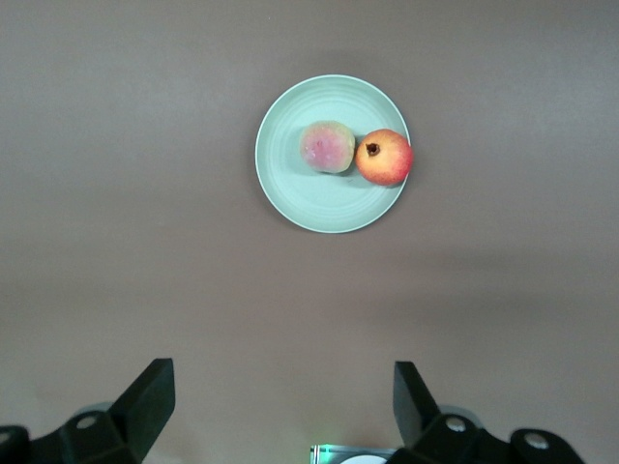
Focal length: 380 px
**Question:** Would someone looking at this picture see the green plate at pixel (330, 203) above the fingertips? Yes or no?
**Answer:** Yes.

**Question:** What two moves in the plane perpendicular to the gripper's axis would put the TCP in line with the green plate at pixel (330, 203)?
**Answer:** Right: 1.7 inches; up: 2.3 inches.

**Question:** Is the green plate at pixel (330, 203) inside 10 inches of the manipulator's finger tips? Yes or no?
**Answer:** No.

